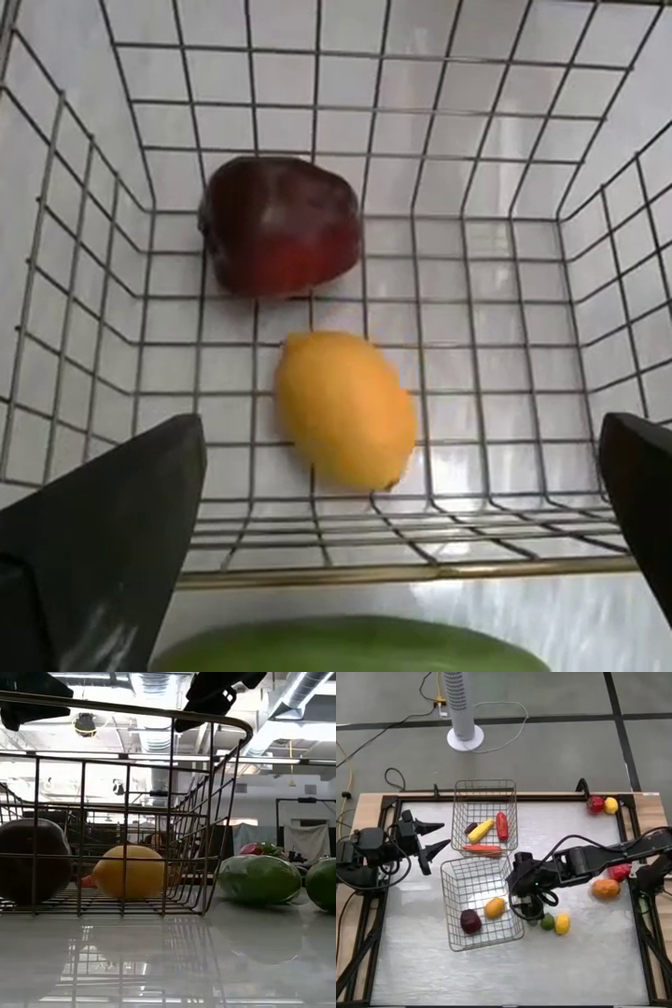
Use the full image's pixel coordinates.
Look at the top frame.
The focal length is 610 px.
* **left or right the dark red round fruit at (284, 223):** left
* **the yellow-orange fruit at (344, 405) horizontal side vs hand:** left
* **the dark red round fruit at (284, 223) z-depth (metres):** 0.27
